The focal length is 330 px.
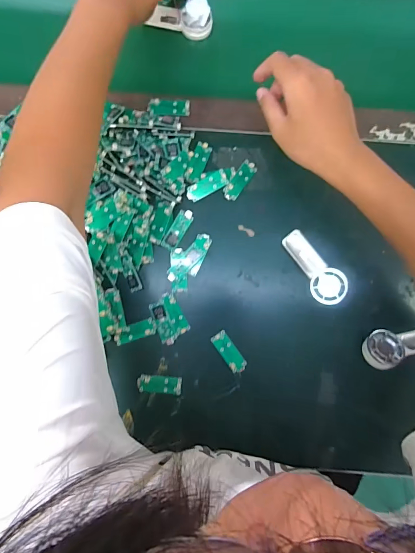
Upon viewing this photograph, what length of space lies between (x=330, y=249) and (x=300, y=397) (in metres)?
0.187

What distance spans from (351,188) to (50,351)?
286 millimetres

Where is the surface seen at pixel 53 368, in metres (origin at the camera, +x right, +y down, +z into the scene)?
(-0.098, 0.058, 0.210)

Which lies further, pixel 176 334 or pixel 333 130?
pixel 176 334

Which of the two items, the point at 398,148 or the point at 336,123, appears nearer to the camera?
the point at 336,123

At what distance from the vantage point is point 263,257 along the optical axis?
40.2cm

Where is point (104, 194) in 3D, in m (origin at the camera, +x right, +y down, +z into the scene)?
(-0.122, -0.097, 0.394)

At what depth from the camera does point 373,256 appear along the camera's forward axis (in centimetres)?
40.1

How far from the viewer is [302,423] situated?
1.342 feet

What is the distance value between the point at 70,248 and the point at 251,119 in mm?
288

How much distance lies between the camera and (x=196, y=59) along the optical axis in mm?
434

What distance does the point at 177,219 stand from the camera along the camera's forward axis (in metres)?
0.401

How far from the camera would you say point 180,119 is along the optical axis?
411 mm

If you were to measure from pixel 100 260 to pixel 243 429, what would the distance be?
0.277m

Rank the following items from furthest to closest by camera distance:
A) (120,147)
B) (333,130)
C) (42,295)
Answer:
(120,147) > (333,130) > (42,295)

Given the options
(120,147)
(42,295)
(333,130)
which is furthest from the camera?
(120,147)

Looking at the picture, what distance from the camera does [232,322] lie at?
412 millimetres

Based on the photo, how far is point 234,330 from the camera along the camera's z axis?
1.369 ft

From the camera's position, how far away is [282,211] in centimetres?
40.7

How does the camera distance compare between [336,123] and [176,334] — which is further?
[176,334]

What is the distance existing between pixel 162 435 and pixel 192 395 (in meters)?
0.059

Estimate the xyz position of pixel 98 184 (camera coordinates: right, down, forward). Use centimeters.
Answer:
(-12.8, -10.8, 39.0)

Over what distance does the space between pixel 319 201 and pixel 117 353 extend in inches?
12.03
